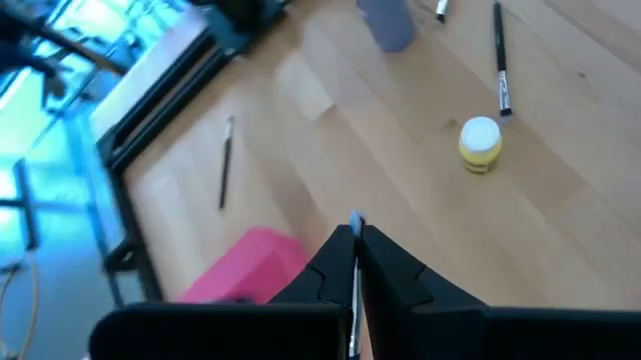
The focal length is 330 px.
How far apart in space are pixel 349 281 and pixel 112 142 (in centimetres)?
64.8

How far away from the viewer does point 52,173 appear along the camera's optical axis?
89.81 inches

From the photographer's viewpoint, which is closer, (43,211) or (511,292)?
(511,292)

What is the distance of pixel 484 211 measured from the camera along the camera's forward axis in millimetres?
324

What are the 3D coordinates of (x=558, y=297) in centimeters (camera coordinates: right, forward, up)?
(21.0, 28.6, -10.2)

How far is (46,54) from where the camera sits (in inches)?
81.34

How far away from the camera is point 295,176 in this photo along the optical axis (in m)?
0.43

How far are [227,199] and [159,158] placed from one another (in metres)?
0.17

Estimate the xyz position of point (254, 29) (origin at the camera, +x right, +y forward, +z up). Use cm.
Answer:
(-10.1, 47.7, 22.8)

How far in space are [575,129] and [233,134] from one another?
1.361 ft

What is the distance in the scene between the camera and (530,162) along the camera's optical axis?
31.3 cm

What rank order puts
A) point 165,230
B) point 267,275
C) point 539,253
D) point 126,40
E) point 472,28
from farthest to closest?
point 126,40
point 165,230
point 267,275
point 472,28
point 539,253

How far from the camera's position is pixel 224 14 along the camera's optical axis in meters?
0.46

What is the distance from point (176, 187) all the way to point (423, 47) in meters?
0.41

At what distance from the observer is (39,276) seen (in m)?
2.13

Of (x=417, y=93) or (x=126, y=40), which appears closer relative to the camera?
(x=417, y=93)

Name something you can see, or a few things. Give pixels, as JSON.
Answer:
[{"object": "thin paintbrush", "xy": [356, 220]}]

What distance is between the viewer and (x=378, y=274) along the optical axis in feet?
0.25
